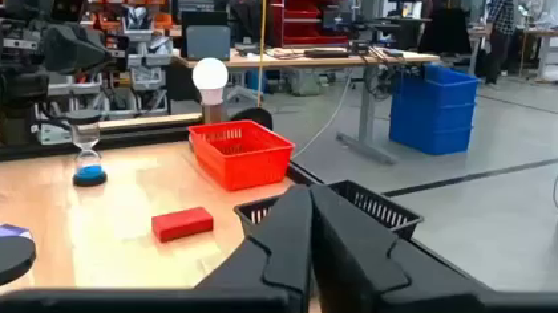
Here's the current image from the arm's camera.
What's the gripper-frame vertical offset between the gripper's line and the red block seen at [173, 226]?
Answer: Down: 20.5 cm.
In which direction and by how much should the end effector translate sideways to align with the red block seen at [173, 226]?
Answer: Left: 10.9 cm.
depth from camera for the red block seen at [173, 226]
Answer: 46.5 cm.
